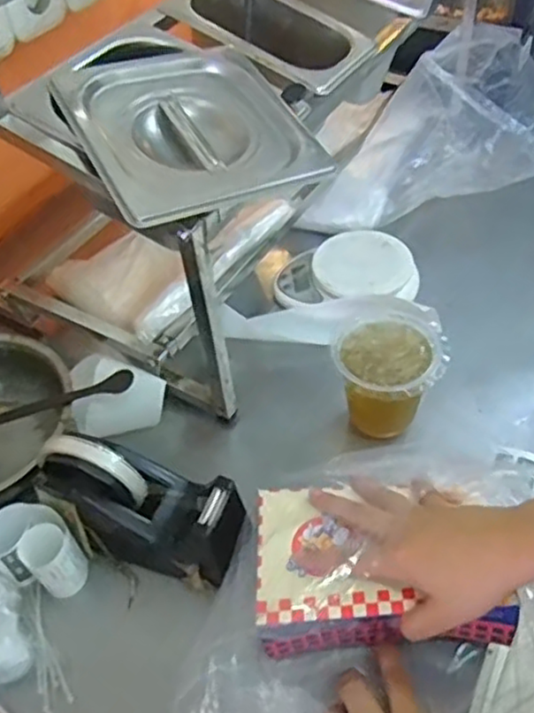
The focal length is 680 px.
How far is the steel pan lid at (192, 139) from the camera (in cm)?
51.6
